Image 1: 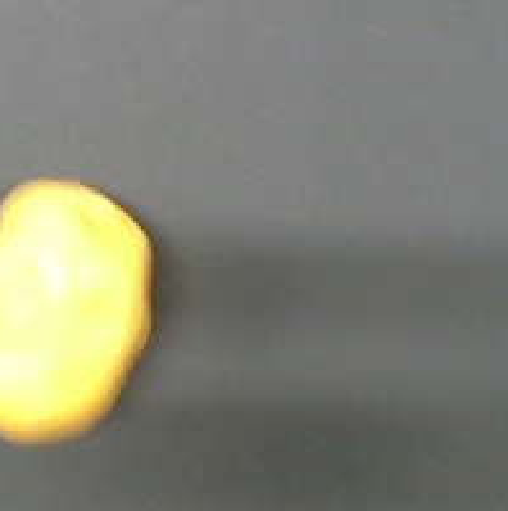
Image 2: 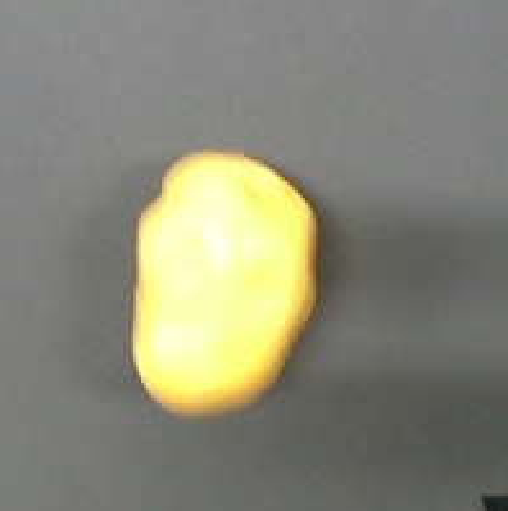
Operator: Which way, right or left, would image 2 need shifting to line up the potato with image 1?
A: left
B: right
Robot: A
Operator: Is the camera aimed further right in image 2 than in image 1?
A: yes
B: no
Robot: B
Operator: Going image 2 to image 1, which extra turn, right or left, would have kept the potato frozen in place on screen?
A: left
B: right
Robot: A
